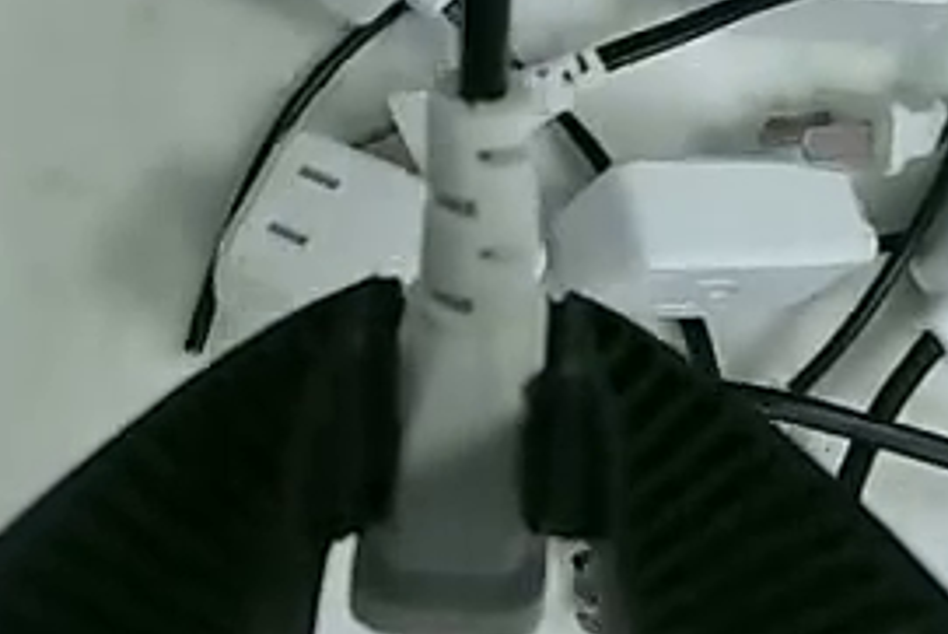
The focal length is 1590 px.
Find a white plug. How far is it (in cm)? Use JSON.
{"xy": [669, 239], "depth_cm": 25.7}
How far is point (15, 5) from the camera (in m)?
0.29
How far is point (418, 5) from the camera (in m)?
0.30
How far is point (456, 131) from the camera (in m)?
0.12
